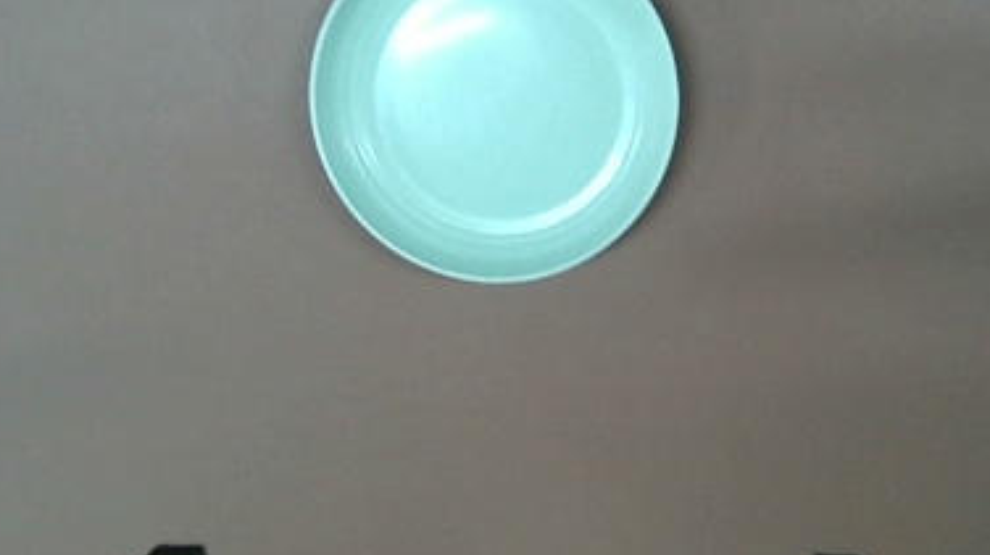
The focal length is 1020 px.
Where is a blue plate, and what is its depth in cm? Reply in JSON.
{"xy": [496, 82], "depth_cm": 56.7}
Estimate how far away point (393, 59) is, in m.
0.565
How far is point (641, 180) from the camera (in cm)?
56.2
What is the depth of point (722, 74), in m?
0.566
